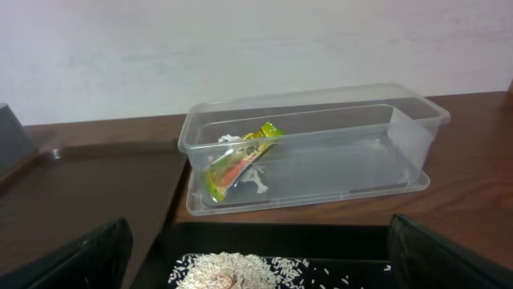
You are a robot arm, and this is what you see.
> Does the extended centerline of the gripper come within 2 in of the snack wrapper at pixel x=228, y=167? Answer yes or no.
No.
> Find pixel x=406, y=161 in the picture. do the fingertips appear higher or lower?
Lower.
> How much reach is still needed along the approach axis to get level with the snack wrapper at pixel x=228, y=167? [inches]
8.6 in.
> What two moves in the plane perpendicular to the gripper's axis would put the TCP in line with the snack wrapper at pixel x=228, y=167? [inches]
Left: 1.3 in; down: 3.8 in.
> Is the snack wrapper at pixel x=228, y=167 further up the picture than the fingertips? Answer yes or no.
Yes.
